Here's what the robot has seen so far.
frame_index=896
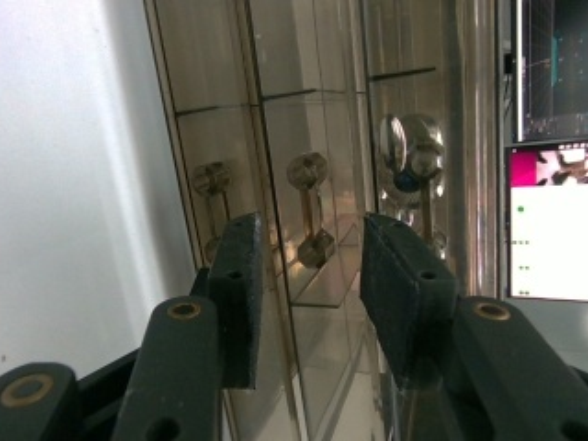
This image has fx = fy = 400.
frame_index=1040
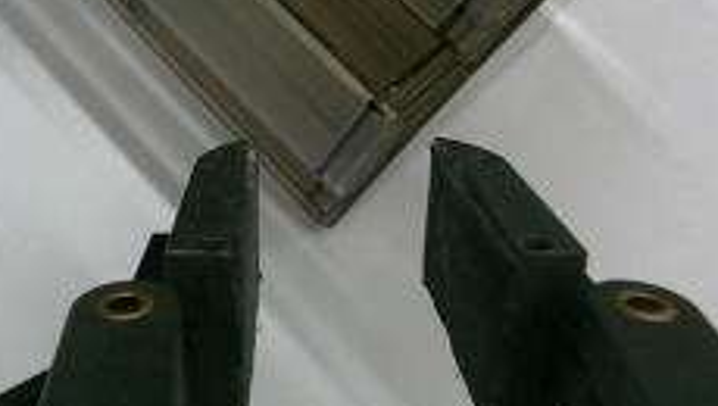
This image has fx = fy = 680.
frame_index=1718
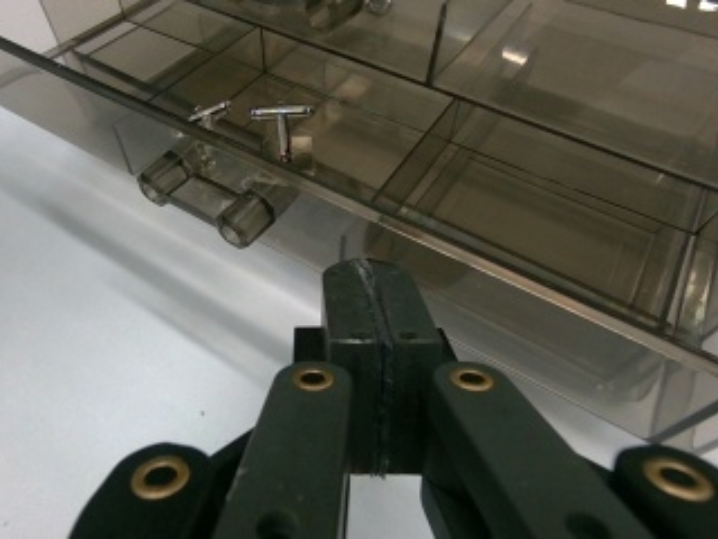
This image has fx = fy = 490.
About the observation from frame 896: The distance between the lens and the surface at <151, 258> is 134 mm.
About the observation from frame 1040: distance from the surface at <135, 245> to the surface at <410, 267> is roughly 72 mm
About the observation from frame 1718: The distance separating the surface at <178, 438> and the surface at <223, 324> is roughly 37 mm.
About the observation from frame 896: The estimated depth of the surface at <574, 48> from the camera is 1715 mm.
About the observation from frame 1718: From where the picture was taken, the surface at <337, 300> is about 87 mm away.
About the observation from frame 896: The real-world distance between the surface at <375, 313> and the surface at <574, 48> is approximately 2135 mm.
